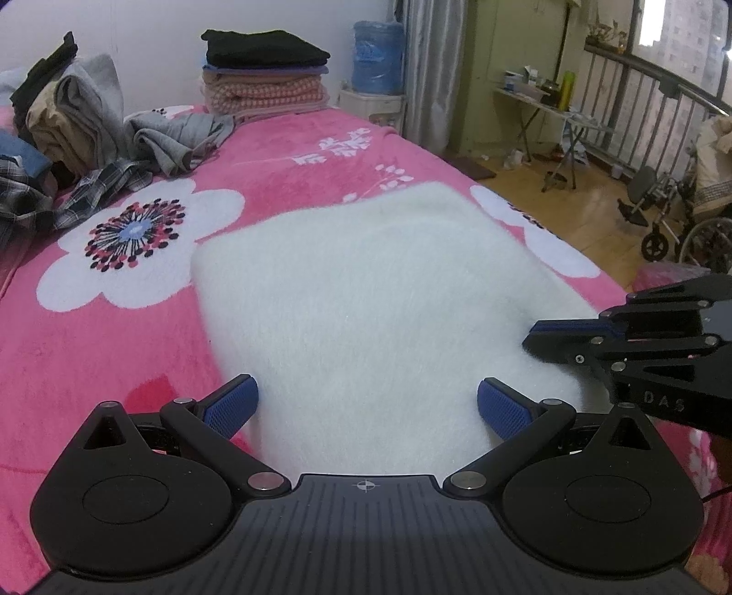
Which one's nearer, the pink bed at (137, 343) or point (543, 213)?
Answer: The pink bed at (137, 343)
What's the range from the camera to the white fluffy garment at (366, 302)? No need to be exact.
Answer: Approx. 186 mm
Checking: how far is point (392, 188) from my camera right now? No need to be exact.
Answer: Approx. 385 mm
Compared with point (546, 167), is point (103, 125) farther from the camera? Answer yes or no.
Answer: No
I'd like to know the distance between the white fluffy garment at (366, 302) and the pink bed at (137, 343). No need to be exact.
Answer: Approx. 176 mm
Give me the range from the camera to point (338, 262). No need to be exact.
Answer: Approx. 212 mm
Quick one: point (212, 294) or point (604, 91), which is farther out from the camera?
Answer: Point (604, 91)
